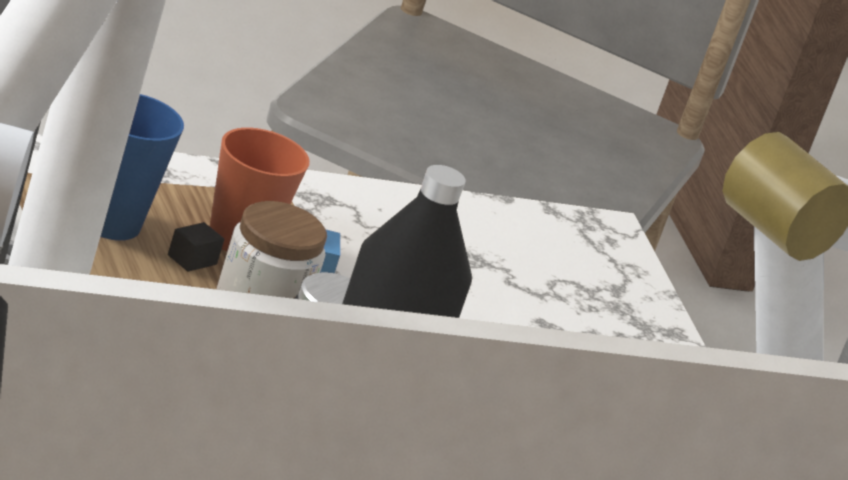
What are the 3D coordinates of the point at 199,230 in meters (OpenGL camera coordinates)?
(-0.196, 0.008, -2.603)

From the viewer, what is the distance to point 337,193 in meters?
2.800

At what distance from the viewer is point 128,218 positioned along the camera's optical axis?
2.595m

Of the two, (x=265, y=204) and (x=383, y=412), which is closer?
(x=383, y=412)

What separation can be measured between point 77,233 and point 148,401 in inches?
4.89

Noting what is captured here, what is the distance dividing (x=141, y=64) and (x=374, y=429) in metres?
0.269

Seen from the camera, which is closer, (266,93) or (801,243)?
(801,243)

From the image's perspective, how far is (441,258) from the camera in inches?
86.96

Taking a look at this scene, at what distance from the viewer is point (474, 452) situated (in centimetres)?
189.0

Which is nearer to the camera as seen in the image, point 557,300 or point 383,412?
point 383,412

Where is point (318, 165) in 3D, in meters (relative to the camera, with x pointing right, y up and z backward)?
(-0.152, 0.107, -4.290)

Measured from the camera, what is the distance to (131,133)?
103.25 inches

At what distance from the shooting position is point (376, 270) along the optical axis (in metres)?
2.213

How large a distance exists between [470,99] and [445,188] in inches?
53.68

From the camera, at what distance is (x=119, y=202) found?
258.1cm

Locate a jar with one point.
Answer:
(273, 250)

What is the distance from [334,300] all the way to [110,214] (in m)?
0.269

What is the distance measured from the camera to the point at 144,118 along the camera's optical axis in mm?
2617
